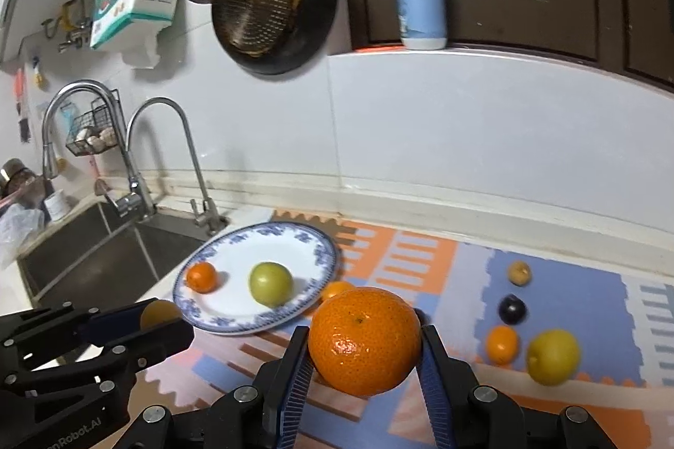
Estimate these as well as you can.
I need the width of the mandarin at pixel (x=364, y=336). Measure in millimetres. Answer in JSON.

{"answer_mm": 39}

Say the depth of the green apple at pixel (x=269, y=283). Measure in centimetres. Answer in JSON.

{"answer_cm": 31.3}

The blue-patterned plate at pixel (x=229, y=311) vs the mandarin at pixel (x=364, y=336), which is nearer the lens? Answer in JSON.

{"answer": "mandarin"}

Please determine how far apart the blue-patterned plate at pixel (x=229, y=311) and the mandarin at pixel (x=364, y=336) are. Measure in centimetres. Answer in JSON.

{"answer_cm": 28.1}

